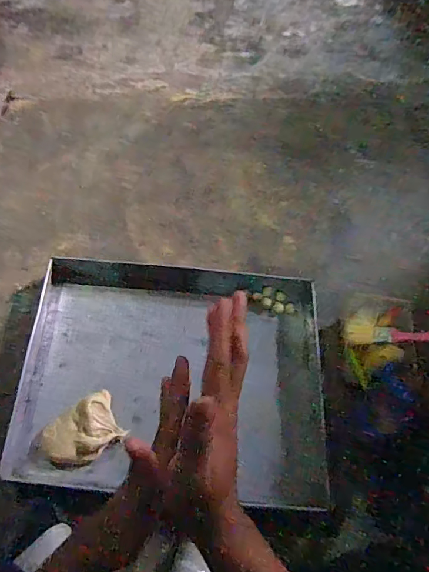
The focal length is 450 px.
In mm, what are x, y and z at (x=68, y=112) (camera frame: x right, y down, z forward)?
(-379, -445, 1139)

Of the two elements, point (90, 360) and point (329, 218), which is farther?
point (329, 218)

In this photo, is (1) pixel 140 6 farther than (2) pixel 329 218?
Yes

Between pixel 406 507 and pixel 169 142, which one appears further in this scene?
pixel 169 142

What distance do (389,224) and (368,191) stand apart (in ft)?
0.331

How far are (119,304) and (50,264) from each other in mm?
151

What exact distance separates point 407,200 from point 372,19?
0.735 m

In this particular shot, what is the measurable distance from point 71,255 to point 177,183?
12.27 inches

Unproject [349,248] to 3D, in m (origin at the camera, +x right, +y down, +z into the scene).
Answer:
(0.277, -0.074, 0.992)

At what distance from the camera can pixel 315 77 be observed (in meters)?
1.288

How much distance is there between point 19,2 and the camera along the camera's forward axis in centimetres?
135.6

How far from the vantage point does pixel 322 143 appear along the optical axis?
115.5 centimetres

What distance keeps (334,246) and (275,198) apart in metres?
0.175

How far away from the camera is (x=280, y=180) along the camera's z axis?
1089mm

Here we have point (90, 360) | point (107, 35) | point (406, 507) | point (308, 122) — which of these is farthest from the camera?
point (107, 35)

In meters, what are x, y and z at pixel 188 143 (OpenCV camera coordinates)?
(-0.070, -0.349, 1.130)

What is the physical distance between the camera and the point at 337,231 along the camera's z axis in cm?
102.0

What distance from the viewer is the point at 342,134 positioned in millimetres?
1168

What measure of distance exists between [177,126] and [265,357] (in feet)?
2.097

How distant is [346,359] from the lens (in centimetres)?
82.6

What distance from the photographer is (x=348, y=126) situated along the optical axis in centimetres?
118.3

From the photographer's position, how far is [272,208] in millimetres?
1045

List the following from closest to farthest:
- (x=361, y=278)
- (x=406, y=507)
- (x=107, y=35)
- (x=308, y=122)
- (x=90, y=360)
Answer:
(x=406, y=507) < (x=90, y=360) < (x=361, y=278) < (x=308, y=122) < (x=107, y=35)
